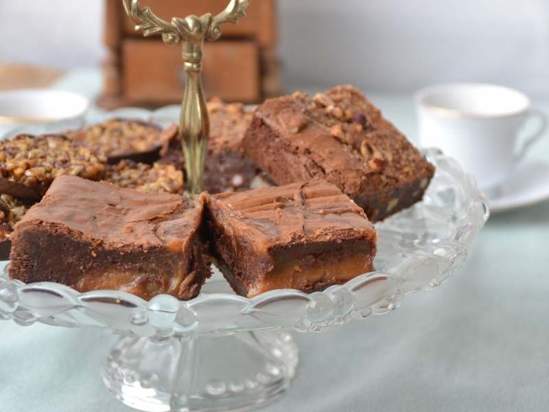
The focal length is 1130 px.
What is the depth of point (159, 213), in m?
0.390
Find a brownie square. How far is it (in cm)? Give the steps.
Location: (112, 240)
Edge pixels: (14, 232), (204, 247)
Size in pixels = sqrt((204 - 14)^2 + (247 - 232)^2) = 191 px
Physical size: about 6.3 cm
Depth = focal length * physical size / size in pixels = 1130 * 6.3 / 191 = 37.3 cm
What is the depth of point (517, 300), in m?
0.500
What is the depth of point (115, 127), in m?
0.507
